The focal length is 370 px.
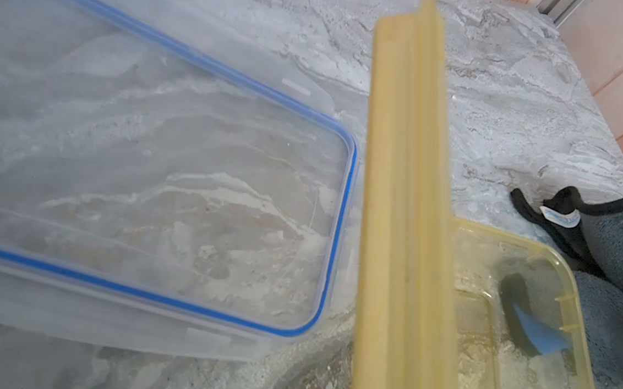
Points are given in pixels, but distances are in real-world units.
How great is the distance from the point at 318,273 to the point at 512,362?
0.148 meters

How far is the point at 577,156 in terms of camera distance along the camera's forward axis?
37.2 centimetres

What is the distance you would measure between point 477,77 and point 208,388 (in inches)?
13.79

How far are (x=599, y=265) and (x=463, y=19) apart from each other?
0.282 m

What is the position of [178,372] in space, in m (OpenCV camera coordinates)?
(-0.062, 0.081, 0.187)

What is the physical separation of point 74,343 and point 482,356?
0.227 metres

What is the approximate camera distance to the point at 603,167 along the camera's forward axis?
37.9 cm

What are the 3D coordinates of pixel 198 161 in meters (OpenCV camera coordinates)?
(-0.063, -0.016, 0.240)

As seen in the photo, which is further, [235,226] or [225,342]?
[235,226]

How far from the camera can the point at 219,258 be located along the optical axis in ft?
0.713

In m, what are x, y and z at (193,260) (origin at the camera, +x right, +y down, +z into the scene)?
(-0.061, 0.034, 0.213)

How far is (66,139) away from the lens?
8.86 inches

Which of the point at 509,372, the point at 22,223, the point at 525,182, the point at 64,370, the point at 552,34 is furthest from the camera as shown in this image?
the point at 552,34

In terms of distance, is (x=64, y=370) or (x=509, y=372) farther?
(x=509, y=372)

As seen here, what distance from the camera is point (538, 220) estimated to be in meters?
0.301

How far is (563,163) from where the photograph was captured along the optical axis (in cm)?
35.8

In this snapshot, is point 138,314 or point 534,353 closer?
point 138,314

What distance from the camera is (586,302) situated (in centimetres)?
24.6

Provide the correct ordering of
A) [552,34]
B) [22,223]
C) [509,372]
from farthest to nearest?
1. [552,34]
2. [509,372]
3. [22,223]

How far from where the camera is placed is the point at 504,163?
1.072 feet

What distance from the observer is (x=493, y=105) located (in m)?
0.359

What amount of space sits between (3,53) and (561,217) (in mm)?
387

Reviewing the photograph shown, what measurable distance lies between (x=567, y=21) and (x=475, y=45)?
23.2cm
